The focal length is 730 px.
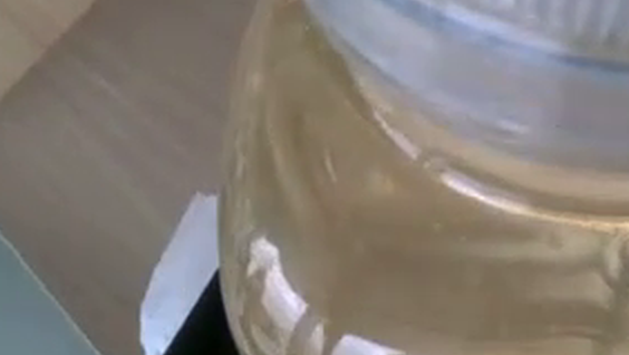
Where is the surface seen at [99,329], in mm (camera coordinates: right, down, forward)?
(-132, 96, 484)

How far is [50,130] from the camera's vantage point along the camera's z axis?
613 mm

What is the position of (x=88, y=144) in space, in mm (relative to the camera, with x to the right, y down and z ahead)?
(-165, -24, 584)

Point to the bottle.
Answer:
(583, 340)

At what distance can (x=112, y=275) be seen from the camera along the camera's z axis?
1.653 feet

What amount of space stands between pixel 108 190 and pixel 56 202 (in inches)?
1.73

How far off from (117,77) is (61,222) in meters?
0.126

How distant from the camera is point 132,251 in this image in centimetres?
50.6

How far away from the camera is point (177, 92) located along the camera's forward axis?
0.570 metres

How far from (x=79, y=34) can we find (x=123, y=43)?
5.6 cm

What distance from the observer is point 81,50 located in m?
0.650

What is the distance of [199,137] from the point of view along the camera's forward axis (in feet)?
1.751

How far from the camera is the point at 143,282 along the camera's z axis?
1.601ft

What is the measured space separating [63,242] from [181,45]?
0.172 meters

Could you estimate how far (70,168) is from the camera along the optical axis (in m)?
0.578
